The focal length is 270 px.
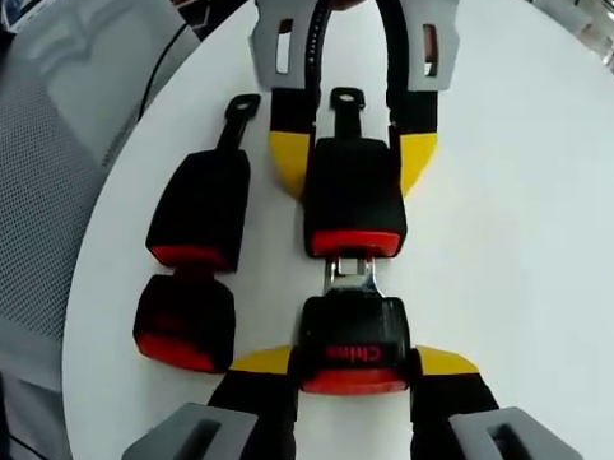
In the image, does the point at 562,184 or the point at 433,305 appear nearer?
the point at 433,305

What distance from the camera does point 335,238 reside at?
0.416 feet

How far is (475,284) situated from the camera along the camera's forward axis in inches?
5.44

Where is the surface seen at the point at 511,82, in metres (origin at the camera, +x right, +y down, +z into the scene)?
(0.257, -0.191, 0.234)

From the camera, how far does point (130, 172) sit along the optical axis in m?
0.198

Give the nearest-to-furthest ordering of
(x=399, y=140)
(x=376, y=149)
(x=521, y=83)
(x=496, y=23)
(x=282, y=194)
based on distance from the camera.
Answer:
(x=399, y=140) < (x=376, y=149) < (x=282, y=194) < (x=521, y=83) < (x=496, y=23)

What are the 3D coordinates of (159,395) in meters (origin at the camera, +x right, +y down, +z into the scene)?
(-0.092, 0.099, 0.123)

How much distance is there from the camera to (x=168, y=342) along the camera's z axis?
108 mm

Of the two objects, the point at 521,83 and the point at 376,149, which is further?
the point at 521,83

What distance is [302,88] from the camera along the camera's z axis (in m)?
0.116

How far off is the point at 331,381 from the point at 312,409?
1.52 inches

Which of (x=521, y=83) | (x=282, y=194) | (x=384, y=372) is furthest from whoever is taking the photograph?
(x=521, y=83)

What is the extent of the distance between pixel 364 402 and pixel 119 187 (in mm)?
240

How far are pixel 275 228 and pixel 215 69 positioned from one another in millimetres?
220

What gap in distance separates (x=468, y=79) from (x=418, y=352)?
29.2 centimetres

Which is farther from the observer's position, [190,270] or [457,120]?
[457,120]

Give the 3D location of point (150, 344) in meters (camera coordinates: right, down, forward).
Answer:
(-0.079, 0.057, 0.110)

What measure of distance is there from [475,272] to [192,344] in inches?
6.35

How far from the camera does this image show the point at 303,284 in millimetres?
148

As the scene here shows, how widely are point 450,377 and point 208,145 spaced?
21.6 centimetres

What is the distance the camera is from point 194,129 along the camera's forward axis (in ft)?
0.694

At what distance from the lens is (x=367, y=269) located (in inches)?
5.38

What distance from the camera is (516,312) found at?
12.6cm
